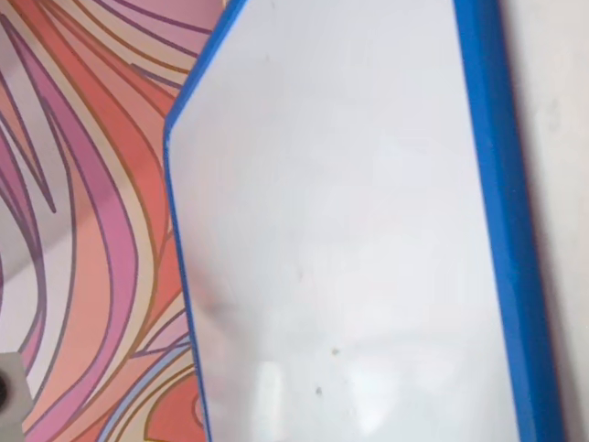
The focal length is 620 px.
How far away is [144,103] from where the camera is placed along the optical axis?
598 millimetres

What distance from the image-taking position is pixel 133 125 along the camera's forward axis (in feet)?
1.975

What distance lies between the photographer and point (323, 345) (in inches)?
6.44

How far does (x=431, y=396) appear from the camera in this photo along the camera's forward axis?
11.9 cm

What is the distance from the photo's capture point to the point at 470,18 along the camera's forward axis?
9.4cm

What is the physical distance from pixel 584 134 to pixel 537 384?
0.132 feet

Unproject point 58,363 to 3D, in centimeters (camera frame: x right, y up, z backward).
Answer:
(-20.9, -13.0, -64.1)

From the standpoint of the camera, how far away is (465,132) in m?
0.099

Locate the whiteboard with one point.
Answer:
[373, 346]

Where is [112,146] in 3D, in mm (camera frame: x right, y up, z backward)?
(-144, 53, -604)

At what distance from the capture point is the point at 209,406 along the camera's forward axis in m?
0.322

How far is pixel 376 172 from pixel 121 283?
53.6 centimetres

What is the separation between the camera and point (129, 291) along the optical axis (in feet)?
2.079
